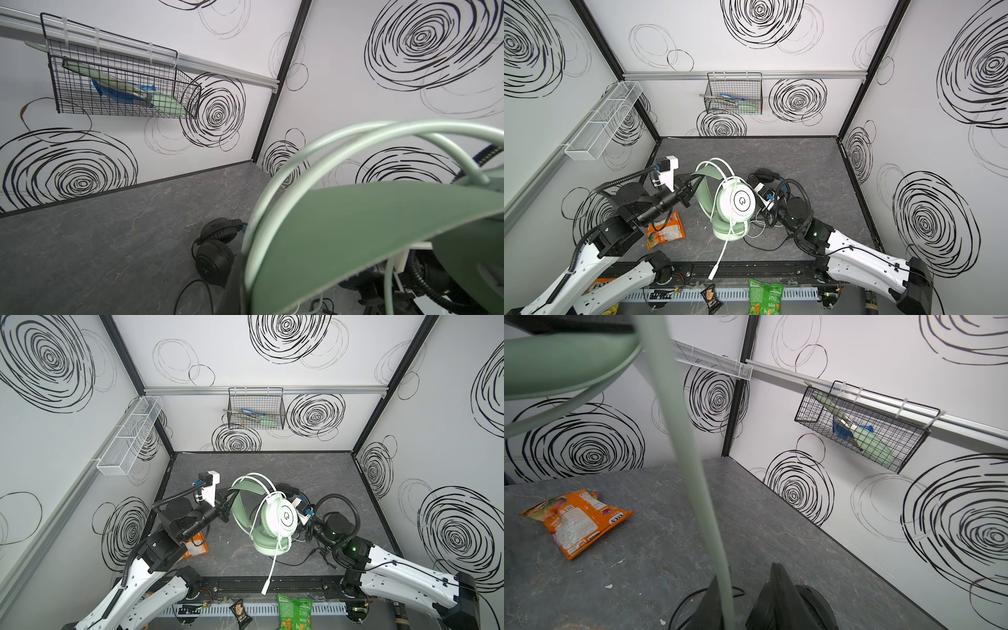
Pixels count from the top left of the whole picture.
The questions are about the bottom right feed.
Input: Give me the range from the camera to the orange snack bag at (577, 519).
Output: 36.3 centimetres.
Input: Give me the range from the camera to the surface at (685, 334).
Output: 59.7 centimetres.
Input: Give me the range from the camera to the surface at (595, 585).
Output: 31.5 centimetres.
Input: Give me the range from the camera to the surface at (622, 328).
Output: 12.7 centimetres.
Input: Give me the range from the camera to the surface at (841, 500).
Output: 61.5 centimetres.
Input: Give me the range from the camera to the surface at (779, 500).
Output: 70.6 centimetres.
